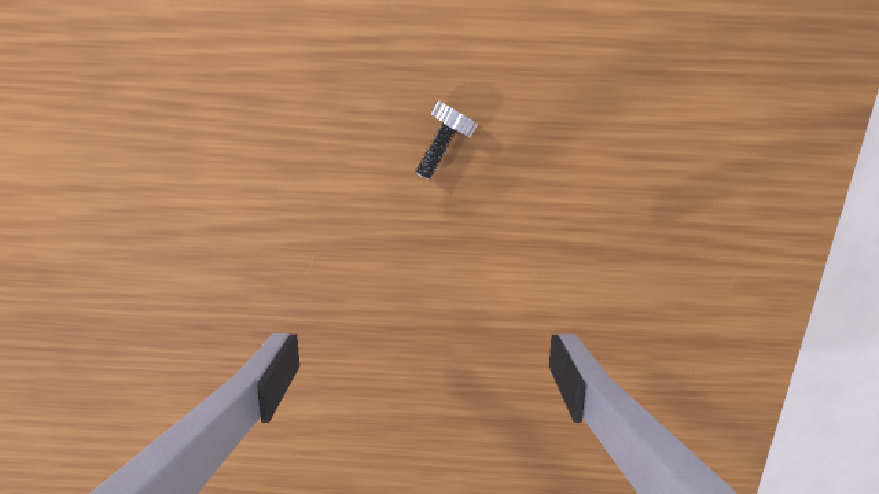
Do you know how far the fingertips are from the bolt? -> 8.4 cm
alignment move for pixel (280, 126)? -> 6.2 cm left / 6.8 cm up
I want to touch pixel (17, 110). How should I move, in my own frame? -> 17.3 cm left / 7.4 cm up / 7.1 cm forward
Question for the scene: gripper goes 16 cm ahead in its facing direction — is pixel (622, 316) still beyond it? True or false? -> false
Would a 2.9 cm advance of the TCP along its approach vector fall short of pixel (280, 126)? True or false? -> true
